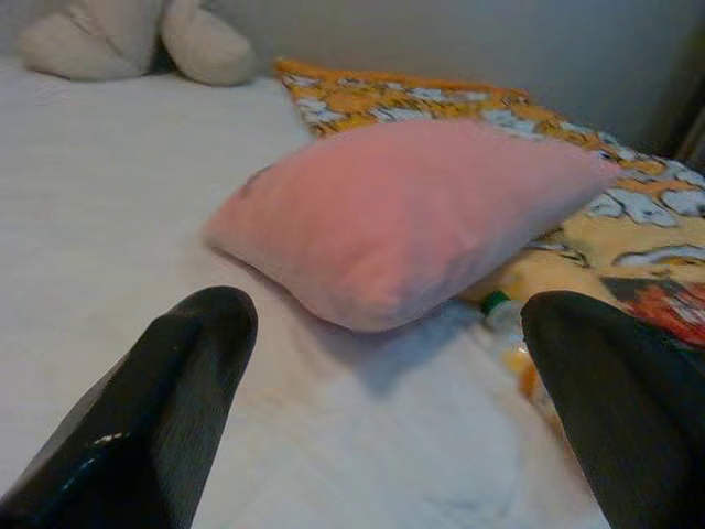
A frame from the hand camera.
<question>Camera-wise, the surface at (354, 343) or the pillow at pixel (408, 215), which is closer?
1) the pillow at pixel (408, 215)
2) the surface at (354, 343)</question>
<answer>1</answer>
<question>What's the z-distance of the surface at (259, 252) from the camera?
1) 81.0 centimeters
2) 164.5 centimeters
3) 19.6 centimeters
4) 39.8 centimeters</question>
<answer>4</answer>
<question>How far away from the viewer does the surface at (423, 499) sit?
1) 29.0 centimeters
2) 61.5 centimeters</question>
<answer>1</answer>
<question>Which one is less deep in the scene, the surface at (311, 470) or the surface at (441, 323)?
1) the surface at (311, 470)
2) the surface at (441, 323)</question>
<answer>1</answer>
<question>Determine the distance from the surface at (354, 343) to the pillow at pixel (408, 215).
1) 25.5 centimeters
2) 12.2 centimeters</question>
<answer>2</answer>
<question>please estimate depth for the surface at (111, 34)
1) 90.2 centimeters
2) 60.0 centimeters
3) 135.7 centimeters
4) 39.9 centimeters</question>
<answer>1</answer>
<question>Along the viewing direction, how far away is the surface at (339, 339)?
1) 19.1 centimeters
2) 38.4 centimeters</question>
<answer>2</answer>
